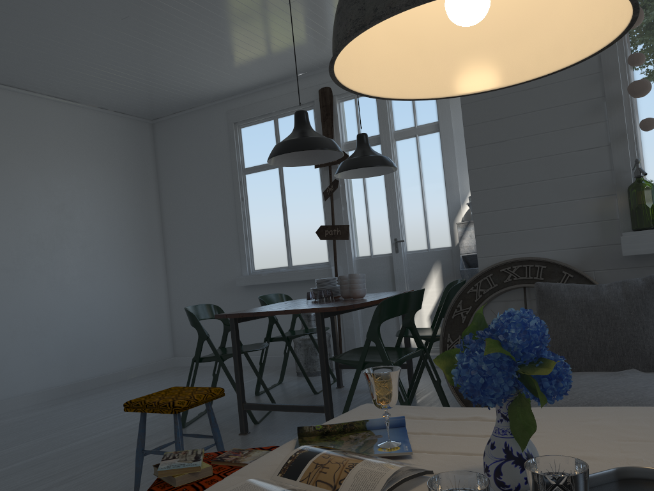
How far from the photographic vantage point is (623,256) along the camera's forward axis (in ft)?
11.1

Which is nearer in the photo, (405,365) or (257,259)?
(405,365)

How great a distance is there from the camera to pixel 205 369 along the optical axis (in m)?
7.80

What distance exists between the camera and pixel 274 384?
6.13 meters

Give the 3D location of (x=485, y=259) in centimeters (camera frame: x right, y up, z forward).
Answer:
(105, -3, 377)

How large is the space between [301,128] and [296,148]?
296 millimetres

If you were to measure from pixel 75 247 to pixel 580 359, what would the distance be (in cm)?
620

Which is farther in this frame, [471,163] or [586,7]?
[471,163]

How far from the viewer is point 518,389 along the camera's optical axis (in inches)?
41.5

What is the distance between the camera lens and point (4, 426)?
5.44m

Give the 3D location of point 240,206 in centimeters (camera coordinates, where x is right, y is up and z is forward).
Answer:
(-118, 66, 769)

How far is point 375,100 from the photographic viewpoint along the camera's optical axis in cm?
676

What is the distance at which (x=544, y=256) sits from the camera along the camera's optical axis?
11.8 feet

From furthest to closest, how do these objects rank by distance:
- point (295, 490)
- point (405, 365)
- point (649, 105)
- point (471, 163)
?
point (405, 365)
point (471, 163)
point (649, 105)
point (295, 490)

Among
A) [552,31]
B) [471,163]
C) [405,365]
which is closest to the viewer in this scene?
[552,31]

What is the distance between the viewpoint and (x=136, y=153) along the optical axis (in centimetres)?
816

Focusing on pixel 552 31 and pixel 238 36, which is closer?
pixel 552 31

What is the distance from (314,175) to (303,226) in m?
0.66

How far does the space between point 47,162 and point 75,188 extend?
458mm

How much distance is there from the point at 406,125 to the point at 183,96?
304cm

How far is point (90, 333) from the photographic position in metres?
7.19

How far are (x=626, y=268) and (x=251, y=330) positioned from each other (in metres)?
5.23

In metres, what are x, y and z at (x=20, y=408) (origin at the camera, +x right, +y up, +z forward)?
(-3.41, -1.69, 6.29)
